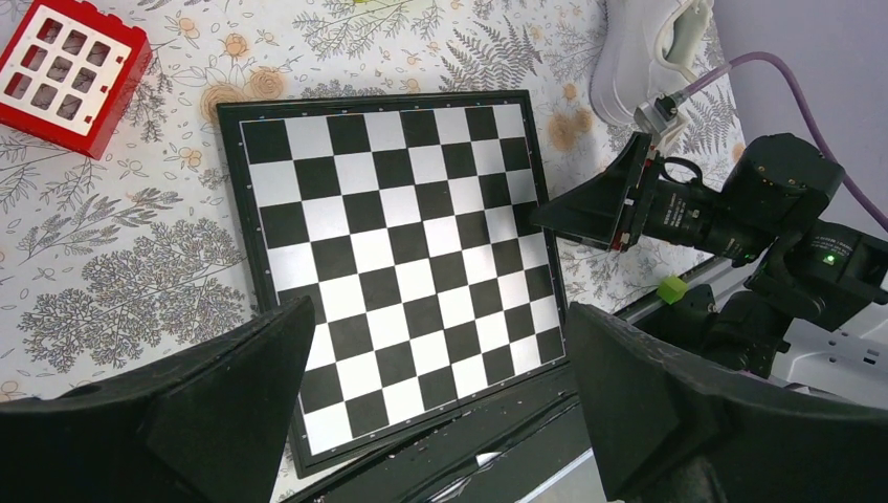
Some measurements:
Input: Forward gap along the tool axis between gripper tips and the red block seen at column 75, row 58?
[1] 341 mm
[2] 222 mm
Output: [2] 222 mm
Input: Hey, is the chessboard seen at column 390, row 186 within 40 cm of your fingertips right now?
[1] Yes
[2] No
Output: [1] Yes
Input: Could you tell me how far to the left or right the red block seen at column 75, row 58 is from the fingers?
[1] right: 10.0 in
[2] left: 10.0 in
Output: [2] left: 10.0 in
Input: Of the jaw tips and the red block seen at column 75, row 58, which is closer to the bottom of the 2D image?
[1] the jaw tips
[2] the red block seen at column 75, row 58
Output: [1] the jaw tips
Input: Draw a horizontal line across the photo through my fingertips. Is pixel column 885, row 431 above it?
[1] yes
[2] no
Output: [2] no
